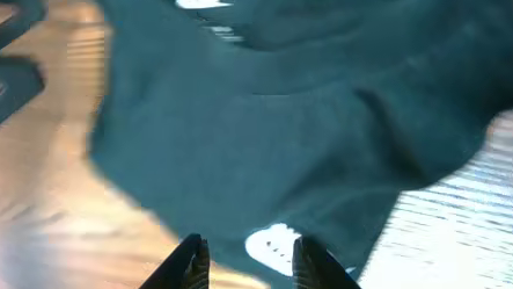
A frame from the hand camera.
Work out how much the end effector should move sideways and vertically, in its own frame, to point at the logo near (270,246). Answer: Shift 1.1 centimeters to the right and 7.0 centimeters down.
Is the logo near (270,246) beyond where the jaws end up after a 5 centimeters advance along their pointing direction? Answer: Yes
